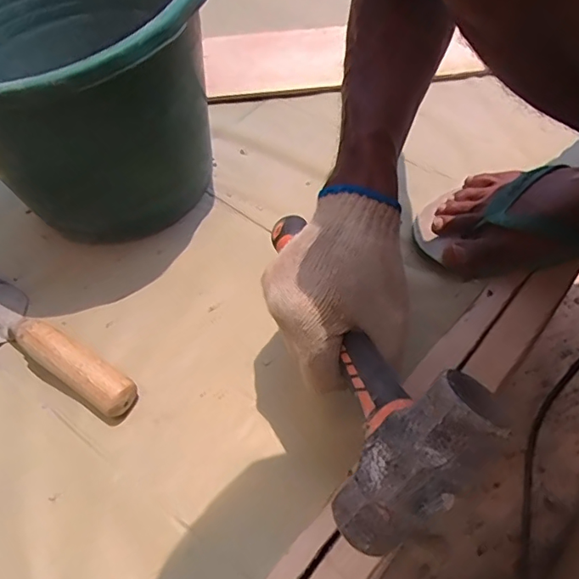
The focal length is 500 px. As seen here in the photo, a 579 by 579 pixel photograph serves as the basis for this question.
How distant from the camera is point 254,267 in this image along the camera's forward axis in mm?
507

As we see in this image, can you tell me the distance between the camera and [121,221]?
509 mm

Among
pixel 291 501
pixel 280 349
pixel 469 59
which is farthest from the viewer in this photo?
pixel 469 59

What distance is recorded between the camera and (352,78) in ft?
1.257

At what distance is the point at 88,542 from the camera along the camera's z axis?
37.1cm

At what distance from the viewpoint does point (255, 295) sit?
48.8 centimetres

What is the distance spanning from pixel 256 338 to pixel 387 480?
0.235m

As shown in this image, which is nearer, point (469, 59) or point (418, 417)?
point (418, 417)

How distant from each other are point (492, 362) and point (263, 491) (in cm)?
22.5

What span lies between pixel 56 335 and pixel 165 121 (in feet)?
0.695

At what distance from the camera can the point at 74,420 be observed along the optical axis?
1.397ft

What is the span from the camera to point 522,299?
0.473m

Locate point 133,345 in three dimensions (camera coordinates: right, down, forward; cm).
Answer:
(-14.6, 5.2, 46.6)

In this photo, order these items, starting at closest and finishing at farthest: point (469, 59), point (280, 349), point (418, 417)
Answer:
point (418, 417) → point (280, 349) → point (469, 59)

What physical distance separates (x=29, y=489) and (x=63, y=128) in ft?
0.928

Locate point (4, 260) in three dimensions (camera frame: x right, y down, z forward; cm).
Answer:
(-29.5, -3.1, 50.8)

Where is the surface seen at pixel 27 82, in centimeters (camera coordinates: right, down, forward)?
(-17.9, -14.1, 33.1)

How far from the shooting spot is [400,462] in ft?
0.808

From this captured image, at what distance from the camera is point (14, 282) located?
1.656 ft

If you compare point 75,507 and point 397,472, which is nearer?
point 397,472

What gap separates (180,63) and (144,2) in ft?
0.634

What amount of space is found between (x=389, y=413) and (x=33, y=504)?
298 millimetres

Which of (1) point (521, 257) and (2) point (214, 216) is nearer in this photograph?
(1) point (521, 257)
